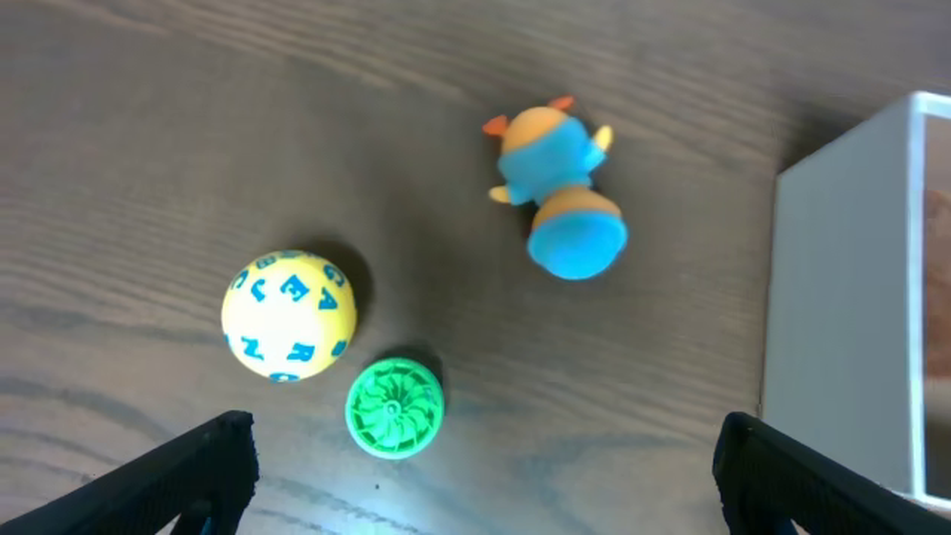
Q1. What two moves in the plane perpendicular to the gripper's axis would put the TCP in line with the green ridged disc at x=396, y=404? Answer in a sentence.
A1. It's 1.7 inches left and 4.0 inches down.

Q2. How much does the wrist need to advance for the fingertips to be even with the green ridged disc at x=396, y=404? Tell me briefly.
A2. 4.8 inches.

